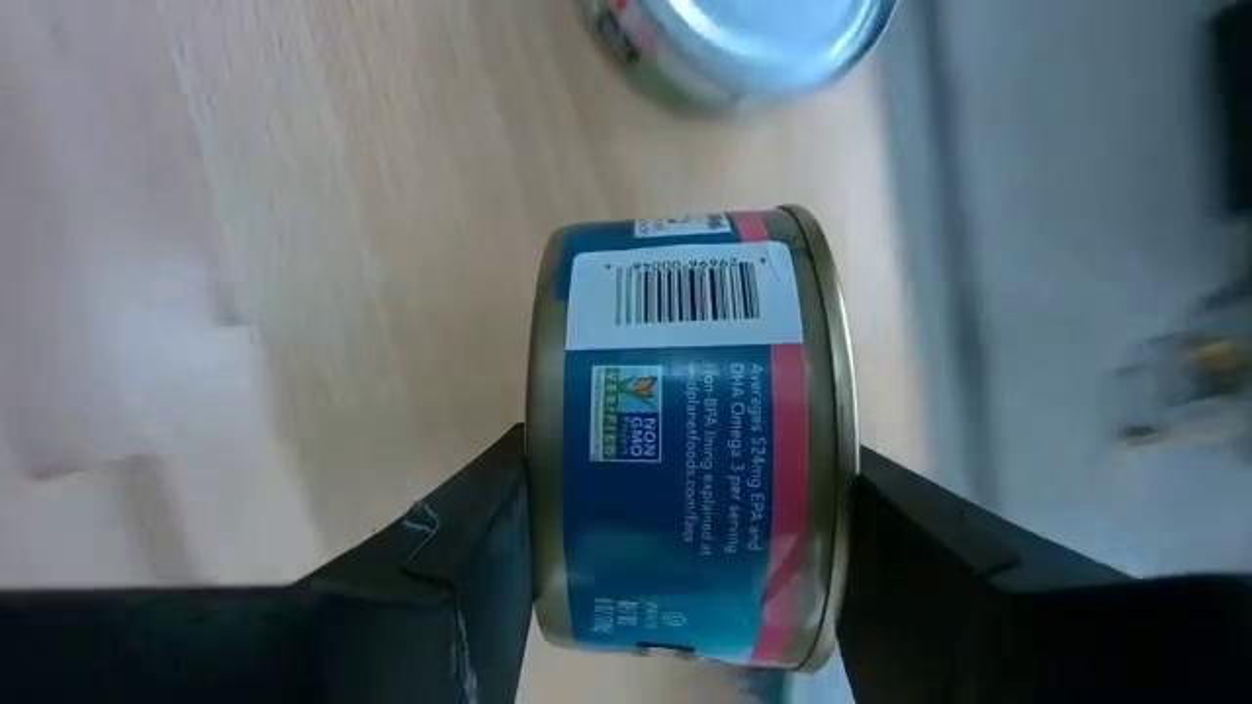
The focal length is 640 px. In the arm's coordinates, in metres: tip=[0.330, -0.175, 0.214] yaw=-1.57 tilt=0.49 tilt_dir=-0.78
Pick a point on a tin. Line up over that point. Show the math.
Tin: pixel (693, 442)
Where the gripper would land: (684, 459)
Offset right in the picture ≈ -0.010 m
Offset up in the picture ≈ 0.007 m
Picture right, in the arm's axes = (cos(yaw), sin(yaw)) = (cos(-1.57), sin(-1.57)) = (0.001, -1.000)
Picture up, in the arm's axes = (-sin(yaw), cos(yaw)) = (1.000, 0.001)
Move = offset right · picture right + offset up · picture up = -0.010 · (0.001, -1.000) + 0.007 · (1.000, 0.001) = (0.007, 0.010) m
New position = tip + move = (0.330, -0.175) + (0.007, 0.010) = (0.337, -0.165) m
Length of the move = √(0.007² + 0.010²) = 0.012 m
Lined up before moving (within 0.02 m)? 0.012 < 0.02, so yes
